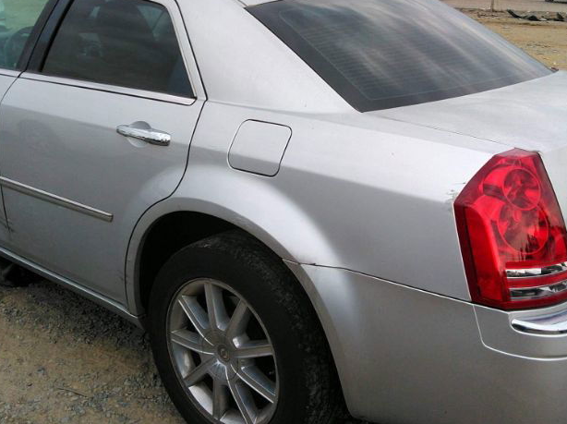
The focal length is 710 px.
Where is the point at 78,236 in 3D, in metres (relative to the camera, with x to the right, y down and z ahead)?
(-0.80, 0.10, 2.77)

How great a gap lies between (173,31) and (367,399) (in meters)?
1.44

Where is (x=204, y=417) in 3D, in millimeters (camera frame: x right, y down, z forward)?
(-274, 705, 2501)

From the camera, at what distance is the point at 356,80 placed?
229 cm

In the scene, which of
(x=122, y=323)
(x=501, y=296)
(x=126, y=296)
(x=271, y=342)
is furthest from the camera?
(x=122, y=323)

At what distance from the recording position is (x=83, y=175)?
104 inches

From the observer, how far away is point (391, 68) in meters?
2.43

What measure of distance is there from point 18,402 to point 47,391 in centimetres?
12

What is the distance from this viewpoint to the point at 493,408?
189 cm

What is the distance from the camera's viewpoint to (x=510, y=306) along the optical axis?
1.80m

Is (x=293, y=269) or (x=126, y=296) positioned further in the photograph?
(x=126, y=296)

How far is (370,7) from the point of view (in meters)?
2.79

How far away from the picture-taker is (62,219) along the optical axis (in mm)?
2807

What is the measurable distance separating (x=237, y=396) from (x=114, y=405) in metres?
0.64

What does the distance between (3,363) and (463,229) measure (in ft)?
6.94

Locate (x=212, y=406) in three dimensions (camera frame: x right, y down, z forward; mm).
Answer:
(-243, 665, 2480)

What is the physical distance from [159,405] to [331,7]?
166cm

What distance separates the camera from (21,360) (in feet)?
9.97

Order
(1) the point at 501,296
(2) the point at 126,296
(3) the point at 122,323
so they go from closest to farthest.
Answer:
(1) the point at 501,296 < (2) the point at 126,296 < (3) the point at 122,323

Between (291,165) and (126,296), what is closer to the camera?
(291,165)

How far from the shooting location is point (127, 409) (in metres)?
2.75

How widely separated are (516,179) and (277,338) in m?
0.83
